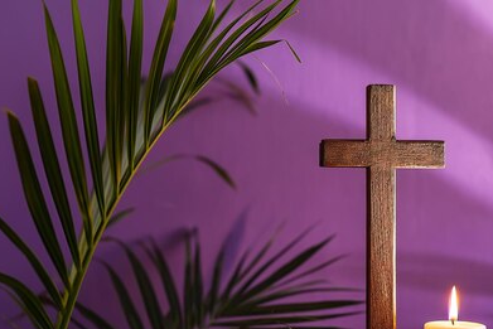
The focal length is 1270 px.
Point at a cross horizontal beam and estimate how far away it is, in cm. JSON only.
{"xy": [382, 154], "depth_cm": 104.3}
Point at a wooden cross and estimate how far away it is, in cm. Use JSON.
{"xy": [381, 213], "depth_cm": 103.4}
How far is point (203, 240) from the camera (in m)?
1.176
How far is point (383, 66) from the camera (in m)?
1.209
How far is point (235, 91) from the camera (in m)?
1.187
